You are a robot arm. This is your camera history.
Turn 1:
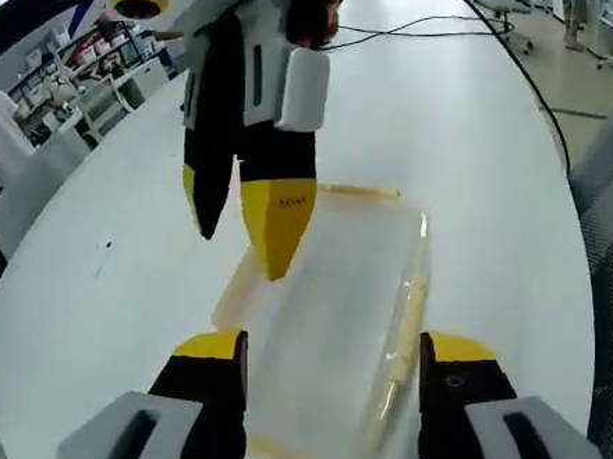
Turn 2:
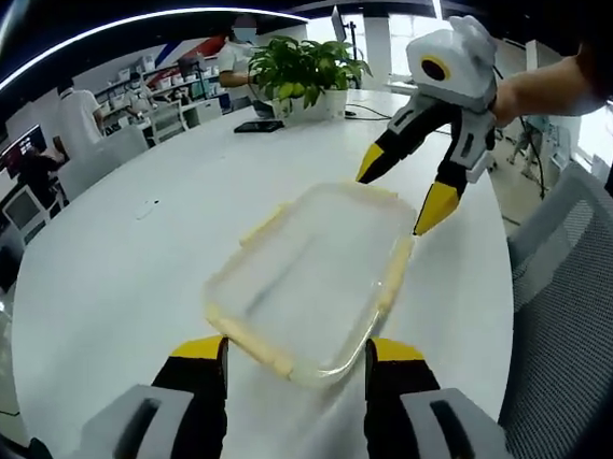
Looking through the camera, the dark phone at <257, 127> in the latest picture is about 67.3 centimeters away.
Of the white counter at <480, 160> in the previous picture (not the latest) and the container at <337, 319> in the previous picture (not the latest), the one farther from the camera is the white counter.
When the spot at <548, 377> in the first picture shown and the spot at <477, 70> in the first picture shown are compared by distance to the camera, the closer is the spot at <548, 377> in the first picture shown.
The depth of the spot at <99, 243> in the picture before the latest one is 40.1 centimeters.
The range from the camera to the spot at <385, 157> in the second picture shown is 20.5 centimeters.
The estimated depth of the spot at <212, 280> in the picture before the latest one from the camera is 28.4 centimeters.
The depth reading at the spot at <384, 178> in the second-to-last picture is 30.0 centimeters.
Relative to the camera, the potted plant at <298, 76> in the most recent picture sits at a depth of 58.0 centimeters.
